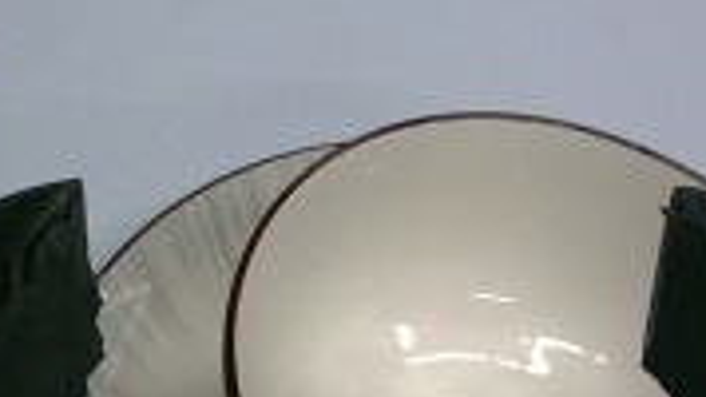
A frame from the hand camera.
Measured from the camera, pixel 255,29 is 29.5 centimetres away.
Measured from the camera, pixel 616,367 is 19.9 centimetres away.
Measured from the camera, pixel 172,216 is 19.5 centimetres away.
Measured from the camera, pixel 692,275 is 9.4 centimetres away.
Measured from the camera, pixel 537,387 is 20.3 centimetres away.
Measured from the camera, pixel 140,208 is 23.5 centimetres away.
